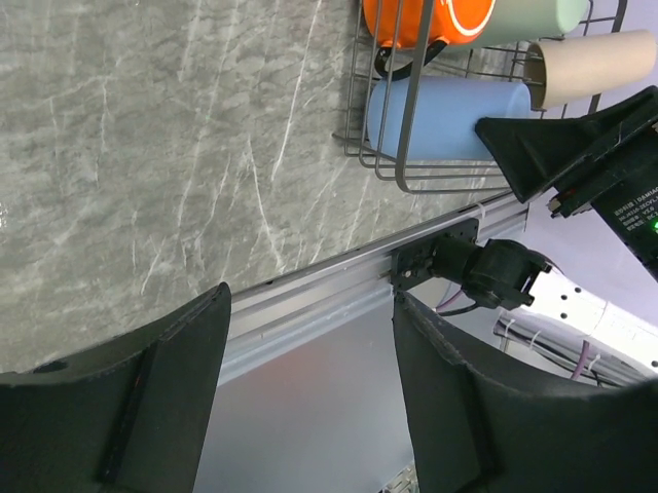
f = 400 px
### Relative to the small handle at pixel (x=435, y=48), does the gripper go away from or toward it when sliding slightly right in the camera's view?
toward

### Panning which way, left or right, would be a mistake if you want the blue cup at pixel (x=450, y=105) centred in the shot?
left

